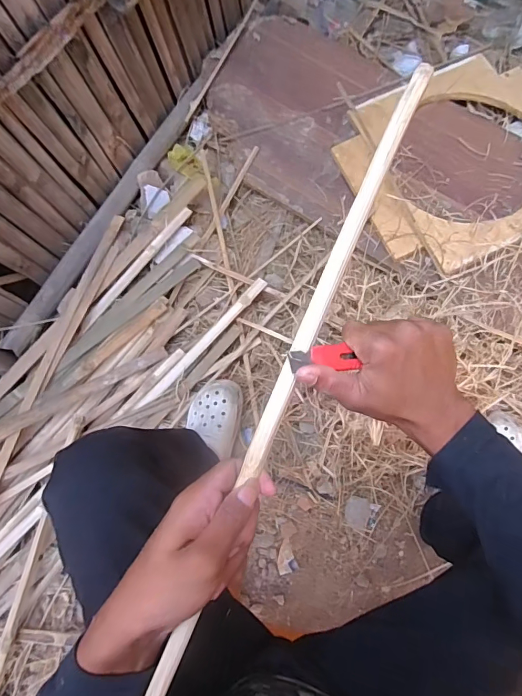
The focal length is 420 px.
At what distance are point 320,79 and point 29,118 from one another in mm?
614

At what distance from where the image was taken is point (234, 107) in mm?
1033

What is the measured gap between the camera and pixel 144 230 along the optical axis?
0.95 metres

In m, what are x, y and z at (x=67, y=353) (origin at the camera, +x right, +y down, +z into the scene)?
(-0.370, 0.016, 0.864)

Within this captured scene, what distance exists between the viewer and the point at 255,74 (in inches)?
41.18

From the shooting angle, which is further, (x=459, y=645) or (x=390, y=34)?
(x=390, y=34)

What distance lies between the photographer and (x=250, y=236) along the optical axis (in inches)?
37.86

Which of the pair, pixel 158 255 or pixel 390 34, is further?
pixel 390 34

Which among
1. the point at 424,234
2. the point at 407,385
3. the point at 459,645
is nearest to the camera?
the point at 407,385

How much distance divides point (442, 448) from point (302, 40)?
1.10 m

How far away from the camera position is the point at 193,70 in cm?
107.1

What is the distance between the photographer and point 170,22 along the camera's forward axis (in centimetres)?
96.6

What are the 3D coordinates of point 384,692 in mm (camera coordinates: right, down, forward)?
(130, 363, 403)

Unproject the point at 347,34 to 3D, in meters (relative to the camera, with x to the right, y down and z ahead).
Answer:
(0.219, -0.763, 1.081)

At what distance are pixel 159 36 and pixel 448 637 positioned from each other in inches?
46.09

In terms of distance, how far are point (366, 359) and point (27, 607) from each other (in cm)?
79.4

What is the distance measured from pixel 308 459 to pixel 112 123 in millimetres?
799

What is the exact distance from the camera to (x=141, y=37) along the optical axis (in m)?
0.92

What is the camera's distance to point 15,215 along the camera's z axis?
0.86 metres

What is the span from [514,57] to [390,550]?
1.16 meters

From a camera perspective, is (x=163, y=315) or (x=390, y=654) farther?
(x=163, y=315)

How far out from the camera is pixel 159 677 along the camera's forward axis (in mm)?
281

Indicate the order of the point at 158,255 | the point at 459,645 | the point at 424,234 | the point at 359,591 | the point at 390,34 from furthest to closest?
the point at 390,34 > the point at 158,255 > the point at 424,234 > the point at 359,591 > the point at 459,645
